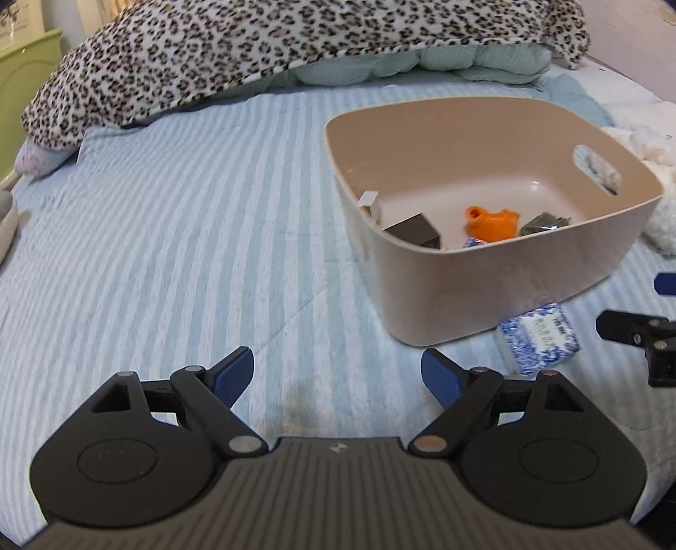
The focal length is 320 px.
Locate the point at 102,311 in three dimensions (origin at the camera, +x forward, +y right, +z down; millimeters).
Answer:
(273, -258, 38)

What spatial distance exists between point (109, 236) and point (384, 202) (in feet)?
1.200

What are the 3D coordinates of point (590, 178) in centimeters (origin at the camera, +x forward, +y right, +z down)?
(26.9, 29.1, -11.4)

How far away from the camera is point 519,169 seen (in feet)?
1.143

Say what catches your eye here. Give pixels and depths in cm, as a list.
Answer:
- dark box [412, 231]: 25.7 cm

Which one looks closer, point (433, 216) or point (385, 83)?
point (433, 216)

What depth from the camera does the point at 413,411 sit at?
20.5cm

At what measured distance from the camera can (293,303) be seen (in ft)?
0.880

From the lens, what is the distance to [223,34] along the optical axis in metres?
0.482

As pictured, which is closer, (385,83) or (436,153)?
(436,153)

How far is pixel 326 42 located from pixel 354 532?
0.718 meters

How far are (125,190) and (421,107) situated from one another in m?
0.457

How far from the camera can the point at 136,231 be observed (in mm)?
347

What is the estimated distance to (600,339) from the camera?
0.215m

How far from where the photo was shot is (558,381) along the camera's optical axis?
0.261 ft

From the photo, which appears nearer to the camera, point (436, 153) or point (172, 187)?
point (436, 153)

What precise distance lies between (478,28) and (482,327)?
2.239ft

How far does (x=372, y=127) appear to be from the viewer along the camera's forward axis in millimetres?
284
